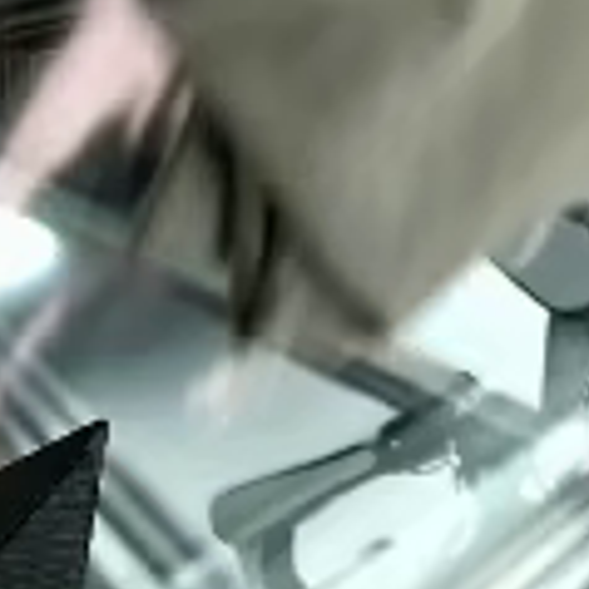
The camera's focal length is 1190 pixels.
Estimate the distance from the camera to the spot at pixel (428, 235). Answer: 282 millimetres
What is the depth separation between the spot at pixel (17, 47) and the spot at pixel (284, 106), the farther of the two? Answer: 47 millimetres
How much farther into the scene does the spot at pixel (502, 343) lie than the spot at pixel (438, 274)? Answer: 53 millimetres
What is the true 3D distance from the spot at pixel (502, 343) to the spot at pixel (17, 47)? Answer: 211 millimetres
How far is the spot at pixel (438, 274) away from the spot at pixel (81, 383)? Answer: 105 millimetres
